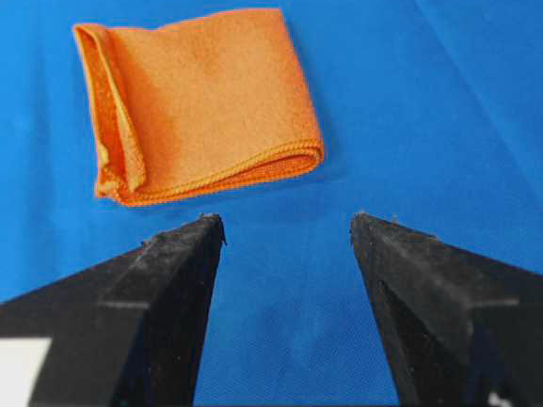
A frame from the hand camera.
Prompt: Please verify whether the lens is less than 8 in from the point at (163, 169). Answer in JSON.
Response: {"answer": false}

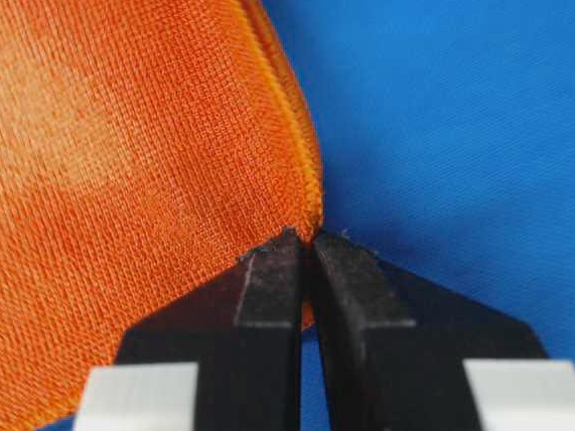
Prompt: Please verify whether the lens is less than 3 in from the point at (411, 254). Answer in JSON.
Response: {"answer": false}

